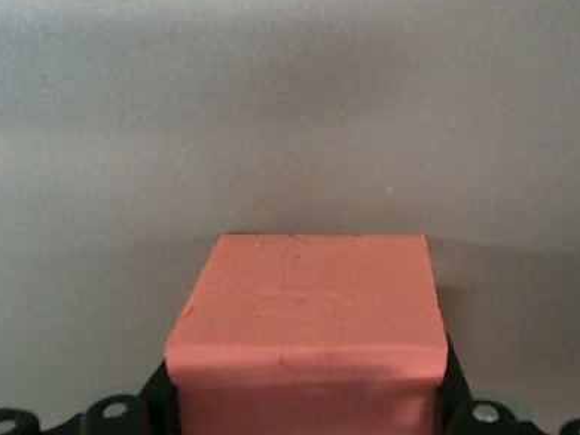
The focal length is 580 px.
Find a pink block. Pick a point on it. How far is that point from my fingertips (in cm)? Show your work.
Where the fingertips would meet: pixel (316, 375), depth ~ 16.4 cm
Pink block: pixel (307, 348), depth ~ 12.1 cm
Forward = object depth - fingertip depth = 12.1 - 16.4 = -4.3 cm
Right of the fingertips ~ 0.1 cm
Down from the fingertips ~ -2.2 cm
Straight-line distance = sqrt(forward**2 + right**2 + down**2) = sqrt((-4.3)**2 + 0.1**2 + (-2.2)**2) = 4.8 cm
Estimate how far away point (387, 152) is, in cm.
16.6
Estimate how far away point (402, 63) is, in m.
0.158
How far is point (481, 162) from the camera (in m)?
0.166
